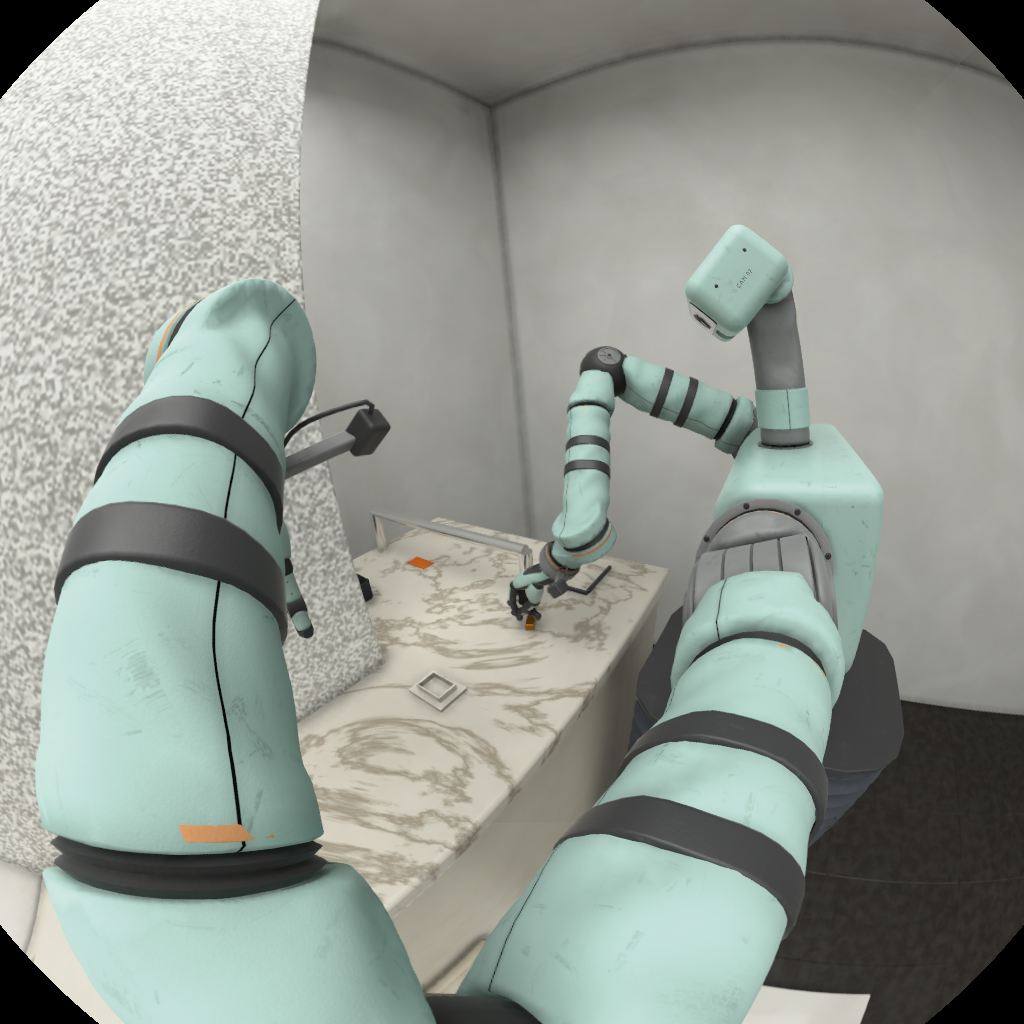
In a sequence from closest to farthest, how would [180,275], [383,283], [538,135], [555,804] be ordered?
[180,275] < [555,804] < [383,283] < [538,135]

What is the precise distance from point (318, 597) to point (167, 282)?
44.8 centimetres

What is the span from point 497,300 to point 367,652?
1502 millimetres

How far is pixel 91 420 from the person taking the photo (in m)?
0.229

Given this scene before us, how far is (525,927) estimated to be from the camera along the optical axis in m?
0.064

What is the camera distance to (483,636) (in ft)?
2.176

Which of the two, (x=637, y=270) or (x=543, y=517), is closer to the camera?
(x=637, y=270)

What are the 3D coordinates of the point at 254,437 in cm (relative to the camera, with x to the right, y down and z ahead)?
(-7.6, -2.2, 9.9)

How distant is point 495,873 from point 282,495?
0.639 metres

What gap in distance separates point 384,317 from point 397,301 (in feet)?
0.270

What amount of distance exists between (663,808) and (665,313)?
150.9 centimetres

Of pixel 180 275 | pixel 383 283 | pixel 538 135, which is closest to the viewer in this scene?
pixel 180 275

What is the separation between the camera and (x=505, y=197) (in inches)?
55.08

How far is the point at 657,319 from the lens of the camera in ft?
4.181

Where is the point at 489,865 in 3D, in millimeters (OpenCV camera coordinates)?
(-32, 500, 403)

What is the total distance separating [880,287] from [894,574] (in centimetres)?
102.3

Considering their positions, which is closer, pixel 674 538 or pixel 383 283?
pixel 383 283

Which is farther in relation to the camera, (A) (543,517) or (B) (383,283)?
(A) (543,517)

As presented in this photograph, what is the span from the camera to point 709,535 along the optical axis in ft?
0.993

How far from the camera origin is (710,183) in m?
0.930

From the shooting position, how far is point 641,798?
0.289 feet

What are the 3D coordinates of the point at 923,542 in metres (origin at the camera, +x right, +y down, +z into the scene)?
(1.494, 0.111, 0.878)

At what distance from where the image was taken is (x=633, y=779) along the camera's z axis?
0.106 meters
